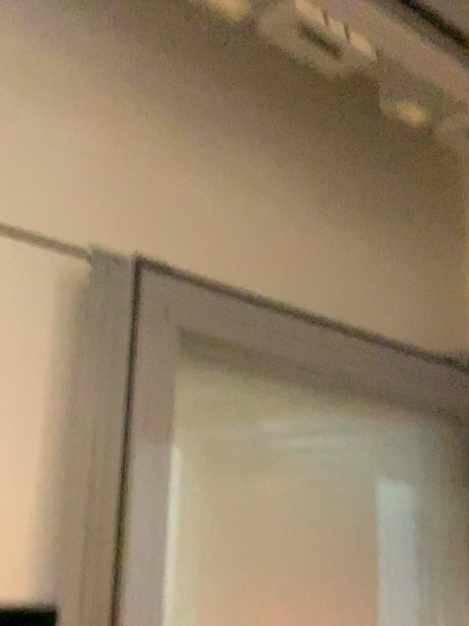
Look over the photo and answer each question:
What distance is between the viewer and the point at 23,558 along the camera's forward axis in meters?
1.00

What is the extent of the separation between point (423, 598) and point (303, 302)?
0.57m

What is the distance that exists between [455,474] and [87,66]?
1.02 meters

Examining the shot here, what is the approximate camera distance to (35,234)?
107 centimetres

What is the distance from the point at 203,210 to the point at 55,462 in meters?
0.45

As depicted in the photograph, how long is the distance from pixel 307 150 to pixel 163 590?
78 cm

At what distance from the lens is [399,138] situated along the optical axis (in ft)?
5.63

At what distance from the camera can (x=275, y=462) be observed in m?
1.32

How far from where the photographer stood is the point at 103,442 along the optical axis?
92 cm

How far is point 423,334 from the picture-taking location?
1658mm

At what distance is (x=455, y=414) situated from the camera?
1.68 metres

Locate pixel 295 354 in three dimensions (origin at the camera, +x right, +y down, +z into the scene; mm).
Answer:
(94, 64, 1316)

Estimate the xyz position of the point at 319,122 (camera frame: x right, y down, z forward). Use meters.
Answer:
(0.15, -0.34, 1.53)

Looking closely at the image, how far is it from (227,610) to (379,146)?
914 mm

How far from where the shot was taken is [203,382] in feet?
4.10

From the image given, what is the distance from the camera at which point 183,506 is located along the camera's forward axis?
1.16 m

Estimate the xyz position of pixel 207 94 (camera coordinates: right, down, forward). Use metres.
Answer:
(-0.04, -0.35, 1.34)

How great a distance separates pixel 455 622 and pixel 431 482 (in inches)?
9.6
